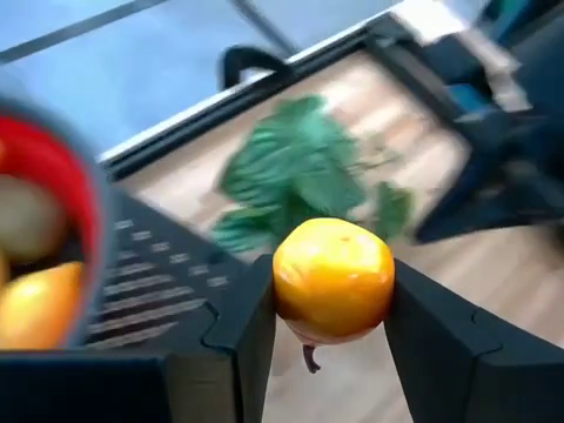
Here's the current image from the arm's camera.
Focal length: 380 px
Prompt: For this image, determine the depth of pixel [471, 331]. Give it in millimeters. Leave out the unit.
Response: 63

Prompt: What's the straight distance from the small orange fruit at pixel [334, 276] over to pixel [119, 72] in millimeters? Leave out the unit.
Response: 1752

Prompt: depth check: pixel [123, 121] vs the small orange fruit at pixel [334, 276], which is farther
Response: pixel [123, 121]

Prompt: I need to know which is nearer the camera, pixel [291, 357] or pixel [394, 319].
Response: pixel [394, 319]

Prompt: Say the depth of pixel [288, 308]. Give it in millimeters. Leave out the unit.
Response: 87

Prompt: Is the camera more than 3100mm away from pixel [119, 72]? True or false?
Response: false

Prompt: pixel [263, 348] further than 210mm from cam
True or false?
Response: false

